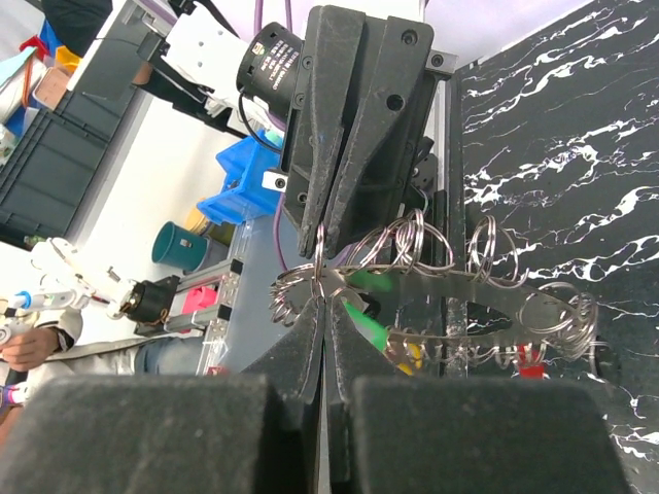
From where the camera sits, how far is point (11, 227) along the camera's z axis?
1848 mm

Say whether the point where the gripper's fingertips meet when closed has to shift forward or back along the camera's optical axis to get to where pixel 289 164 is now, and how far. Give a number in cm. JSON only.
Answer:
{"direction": "forward", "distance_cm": 7.9}

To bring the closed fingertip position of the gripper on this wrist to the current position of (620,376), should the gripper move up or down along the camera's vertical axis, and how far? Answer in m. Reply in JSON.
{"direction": "down", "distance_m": 0.088}

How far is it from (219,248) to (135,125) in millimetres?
877

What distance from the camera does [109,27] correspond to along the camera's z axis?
0.81 metres

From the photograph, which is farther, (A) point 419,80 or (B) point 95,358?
(B) point 95,358

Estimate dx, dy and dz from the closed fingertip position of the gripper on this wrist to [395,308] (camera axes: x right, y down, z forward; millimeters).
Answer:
(90, 57, 396)

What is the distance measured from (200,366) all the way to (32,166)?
172.8cm

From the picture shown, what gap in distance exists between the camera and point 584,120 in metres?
0.47

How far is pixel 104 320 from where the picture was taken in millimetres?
1071

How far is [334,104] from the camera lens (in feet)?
0.58

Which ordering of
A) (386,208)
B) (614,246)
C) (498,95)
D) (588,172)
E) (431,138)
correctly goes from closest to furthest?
(386,208) < (614,246) < (588,172) < (498,95) < (431,138)

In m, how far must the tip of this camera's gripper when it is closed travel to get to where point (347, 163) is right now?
0.06

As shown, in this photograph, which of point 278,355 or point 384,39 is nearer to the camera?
point 278,355

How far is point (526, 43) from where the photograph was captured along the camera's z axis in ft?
1.91

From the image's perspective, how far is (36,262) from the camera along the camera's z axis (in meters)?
0.85

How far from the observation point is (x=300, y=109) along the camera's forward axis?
209 mm

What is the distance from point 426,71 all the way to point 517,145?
375mm

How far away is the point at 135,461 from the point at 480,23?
753 millimetres

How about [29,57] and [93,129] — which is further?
[93,129]

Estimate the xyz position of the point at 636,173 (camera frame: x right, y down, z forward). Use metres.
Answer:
(0.310, -0.079, 0.403)

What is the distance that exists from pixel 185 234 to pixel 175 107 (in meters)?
0.75

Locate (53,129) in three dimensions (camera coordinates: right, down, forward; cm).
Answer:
(-140.9, -62.1, 203.1)

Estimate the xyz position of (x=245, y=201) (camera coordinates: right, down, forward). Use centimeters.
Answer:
(-18.4, -10.9, 88.0)

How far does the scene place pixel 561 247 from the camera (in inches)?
16.77

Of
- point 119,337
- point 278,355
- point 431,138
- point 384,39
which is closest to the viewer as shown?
point 278,355

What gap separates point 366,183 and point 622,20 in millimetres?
509
